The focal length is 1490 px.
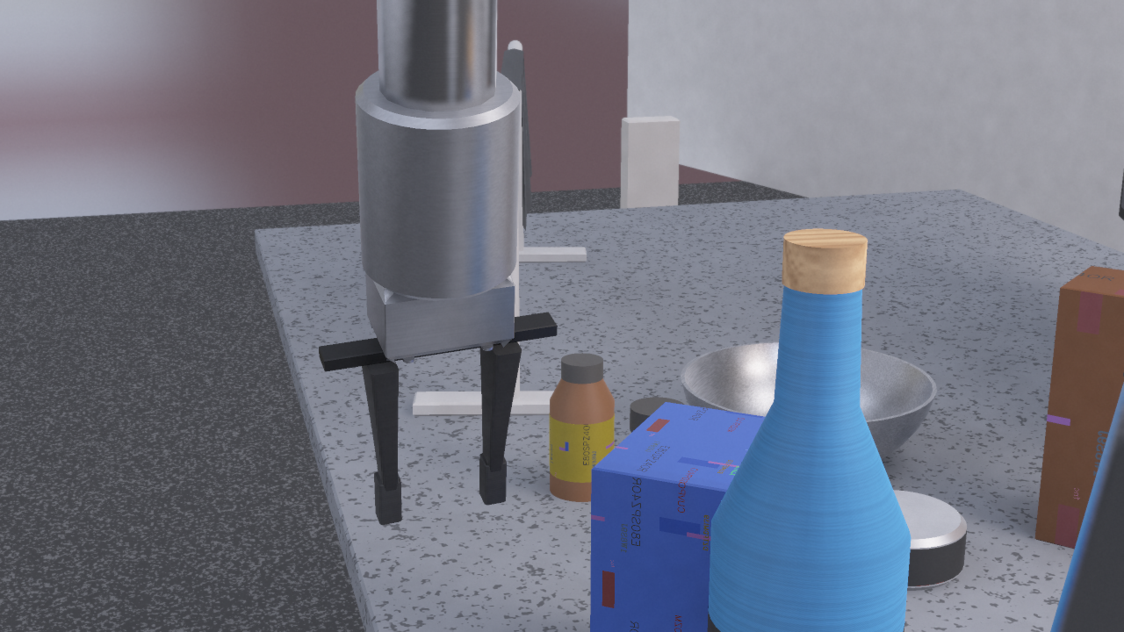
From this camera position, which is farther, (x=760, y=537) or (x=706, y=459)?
(x=706, y=459)

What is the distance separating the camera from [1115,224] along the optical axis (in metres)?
4.31

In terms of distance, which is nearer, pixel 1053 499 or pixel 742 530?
pixel 742 530

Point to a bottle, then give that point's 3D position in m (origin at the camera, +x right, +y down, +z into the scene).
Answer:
[579,426], at (0.012, 0.077, 1.039)

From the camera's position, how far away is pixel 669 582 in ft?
2.12

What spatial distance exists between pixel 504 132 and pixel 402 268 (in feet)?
0.22

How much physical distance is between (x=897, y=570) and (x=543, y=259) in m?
1.17

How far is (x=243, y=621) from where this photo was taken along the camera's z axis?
7.667ft

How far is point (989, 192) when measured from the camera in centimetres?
469.2

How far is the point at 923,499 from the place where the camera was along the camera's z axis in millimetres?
973

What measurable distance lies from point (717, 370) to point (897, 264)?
0.58m

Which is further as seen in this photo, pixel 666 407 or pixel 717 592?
pixel 666 407

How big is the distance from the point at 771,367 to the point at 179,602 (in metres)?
1.49

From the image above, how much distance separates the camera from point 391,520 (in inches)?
26.27

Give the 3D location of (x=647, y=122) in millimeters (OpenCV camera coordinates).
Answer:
(183, -414, 3174)

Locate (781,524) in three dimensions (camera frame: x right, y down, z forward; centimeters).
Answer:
(8.0, 7.6, 54.1)

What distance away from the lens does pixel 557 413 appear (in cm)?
104.5

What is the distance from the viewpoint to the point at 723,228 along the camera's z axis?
187.2cm
